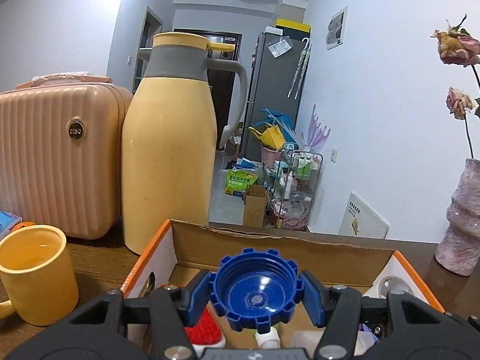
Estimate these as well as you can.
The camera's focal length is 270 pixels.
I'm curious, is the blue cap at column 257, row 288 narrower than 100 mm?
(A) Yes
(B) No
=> A
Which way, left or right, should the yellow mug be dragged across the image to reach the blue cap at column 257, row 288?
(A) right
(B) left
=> A
